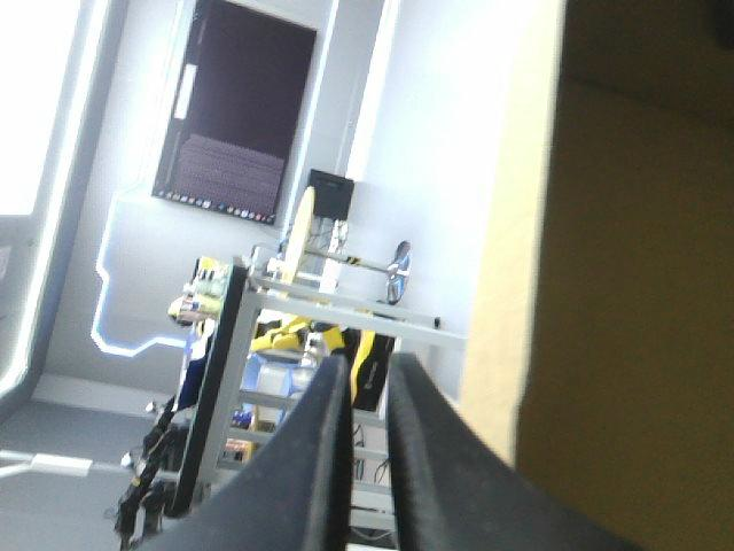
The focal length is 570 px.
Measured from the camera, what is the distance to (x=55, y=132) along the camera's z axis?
14.179 feet

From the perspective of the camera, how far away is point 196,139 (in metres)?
4.711

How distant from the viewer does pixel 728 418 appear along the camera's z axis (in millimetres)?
318

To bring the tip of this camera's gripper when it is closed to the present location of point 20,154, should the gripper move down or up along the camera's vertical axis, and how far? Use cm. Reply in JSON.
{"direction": "up", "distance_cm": 68.7}

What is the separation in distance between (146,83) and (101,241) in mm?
1358

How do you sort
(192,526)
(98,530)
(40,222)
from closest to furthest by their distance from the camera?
(192,526) < (98,530) < (40,222)

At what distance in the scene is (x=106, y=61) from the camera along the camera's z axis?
4583 mm

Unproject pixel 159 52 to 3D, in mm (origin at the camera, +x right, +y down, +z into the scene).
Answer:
(-1647, -1587, 4647)

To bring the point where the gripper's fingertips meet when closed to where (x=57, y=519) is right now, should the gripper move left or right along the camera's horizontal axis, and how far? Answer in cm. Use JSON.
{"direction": "left", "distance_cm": 171.2}

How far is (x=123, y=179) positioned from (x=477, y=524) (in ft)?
16.728

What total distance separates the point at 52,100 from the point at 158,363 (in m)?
2.240

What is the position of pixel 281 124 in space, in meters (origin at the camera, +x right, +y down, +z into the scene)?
(-0.681, -1.031, 4.763)

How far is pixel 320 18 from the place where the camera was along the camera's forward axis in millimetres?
4704

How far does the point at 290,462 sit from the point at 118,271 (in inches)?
201.87

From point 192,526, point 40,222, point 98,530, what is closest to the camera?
point 192,526

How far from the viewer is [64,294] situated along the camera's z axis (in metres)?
4.761

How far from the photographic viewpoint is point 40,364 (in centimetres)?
476.8

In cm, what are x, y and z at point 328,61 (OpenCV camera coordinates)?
(-28.4, -154.8, 473.2)

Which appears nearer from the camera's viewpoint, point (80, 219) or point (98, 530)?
point (98, 530)

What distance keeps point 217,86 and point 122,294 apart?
1.912 m

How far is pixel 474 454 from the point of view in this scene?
8.0 centimetres

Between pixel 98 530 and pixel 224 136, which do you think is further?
pixel 224 136

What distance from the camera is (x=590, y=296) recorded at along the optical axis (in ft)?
1.058

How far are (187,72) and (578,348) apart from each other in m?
4.841

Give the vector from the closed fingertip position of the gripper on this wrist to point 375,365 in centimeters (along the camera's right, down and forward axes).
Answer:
(5.6, 50.2, 243.5)

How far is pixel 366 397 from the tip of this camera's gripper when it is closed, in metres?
2.530
